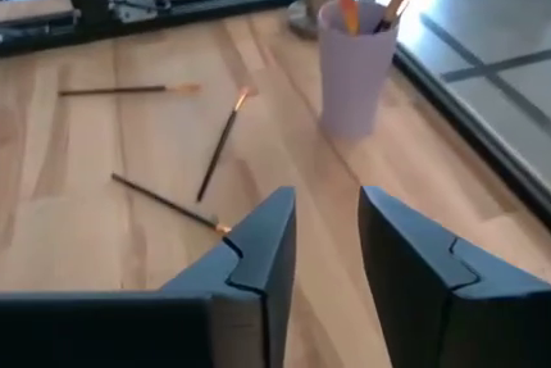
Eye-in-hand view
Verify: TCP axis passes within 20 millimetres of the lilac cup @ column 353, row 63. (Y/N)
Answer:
N.
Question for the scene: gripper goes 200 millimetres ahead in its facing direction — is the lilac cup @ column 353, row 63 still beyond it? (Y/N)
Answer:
Y.
